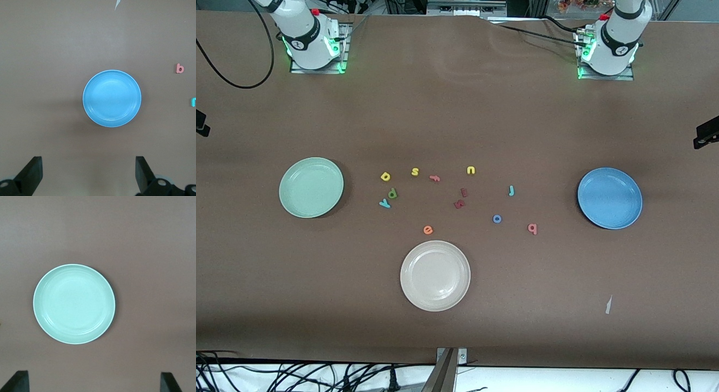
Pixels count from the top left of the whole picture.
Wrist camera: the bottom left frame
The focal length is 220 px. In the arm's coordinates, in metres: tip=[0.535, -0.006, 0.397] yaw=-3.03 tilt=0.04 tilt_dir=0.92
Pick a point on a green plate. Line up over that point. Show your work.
Green plate: at (74, 304)
Going straight down, the gripper lands at: (109, 298)
Gap right in the image ~ -0.089 m
Gap up in the image ~ -0.016 m
Image right, in the arm's axes = (cos(yaw), sin(yaw)) = (cos(-3.03), sin(-3.03)) = (-0.994, -0.111)
Image up, in the arm's axes = (-sin(yaw), cos(yaw)) = (0.111, -0.994)
Move = gap right * image right + gap up * image up = -0.089 * (-0.994, -0.111) + (-0.016) * (0.111, -0.994) = (0.087, 0.026) m
Goal = tip + move = (0.535, -0.006) + (0.087, 0.026) = (0.622, 0.020) m
Length of the move = sqrt(0.087**2 + 0.026**2) = 0.091 m
Lined up before moving (within 0.02 m)? 0.091 >= 0.02, so no
